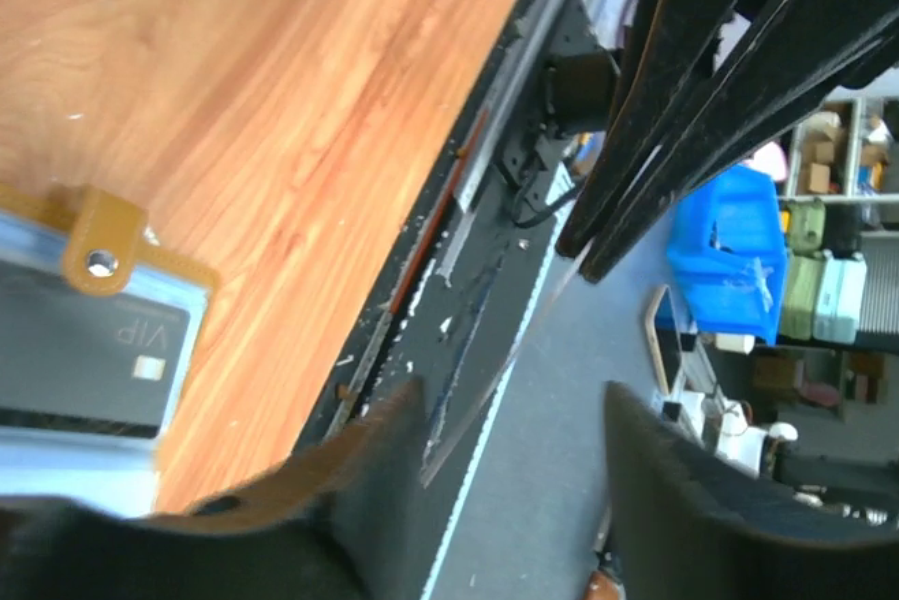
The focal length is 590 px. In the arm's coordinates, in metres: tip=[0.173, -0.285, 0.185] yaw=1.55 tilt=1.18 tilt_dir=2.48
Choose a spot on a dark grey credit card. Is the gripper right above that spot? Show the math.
Dark grey credit card: at (51, 358)
Spot straight below the gripper: (179, 345)
Gap right in the picture ≈ -0.045 m
Gap up in the picture ≈ -0.001 m
Picture right, in the arm's axes = (cos(yaw), sin(yaw)) = (cos(1.55), sin(1.55)) = (0.021, 1.000)
Picture up, in the arm's axes = (-sin(yaw), cos(yaw)) = (-1.000, 0.021)
Move = gap right × picture right + gap up × picture up = -0.045 × (0.021, 1.000) + (-0.001) × (-1.000, 0.021) = (0.000, -0.045) m
Goal = tip + move = (0.173, -0.285) + (0.000, -0.045) = (0.173, -0.330) m
Length of the move = √(0.000² + (-0.045)²) = 0.045 m
Lined up (within 0.02 m)? 0.045 ≥ 0.02, so no
